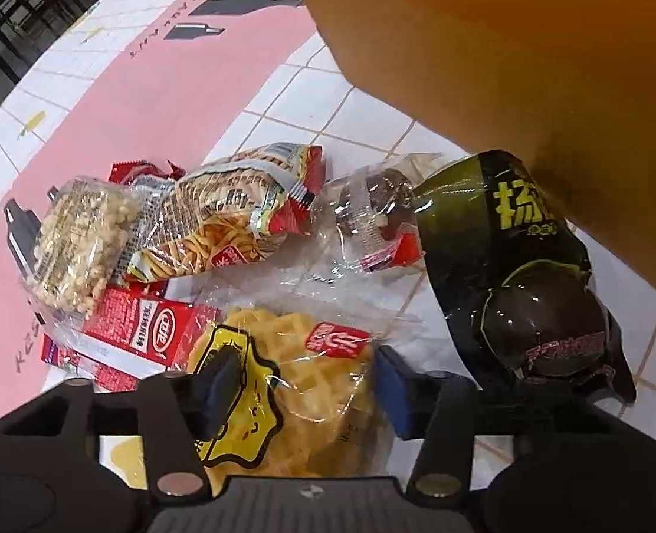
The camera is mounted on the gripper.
Between the dark green bag near (x=521, y=283) and the red box near (x=143, y=336), which is further from where the shot was taken?
Answer: The red box
What's the depth of point (x=320, y=95) in this frame?
Answer: 0.258 m
What distance is there between the noodle snack bag near (x=226, y=218) and the dark green bag near (x=521, y=283)?
Answer: 0.121 m
Which would the camera see as farther away: the noodle snack bag near (x=226, y=218) or the puffed snack bag near (x=78, y=242)?
Answer: The puffed snack bag
Can you see whether point (x=316, y=256) or point (x=206, y=63) is farther from the camera?
Answer: Point (x=206, y=63)
From this vantage point, how far off is point (x=25, y=304)?
Answer: 0.291 m
How much deeper does point (x=164, y=338) sit in the image than point (x=449, y=186)?
Answer: 0.070 m
Less than 0.06 m from the camera: is that where point (x=509, y=99) is?
Answer: Nope
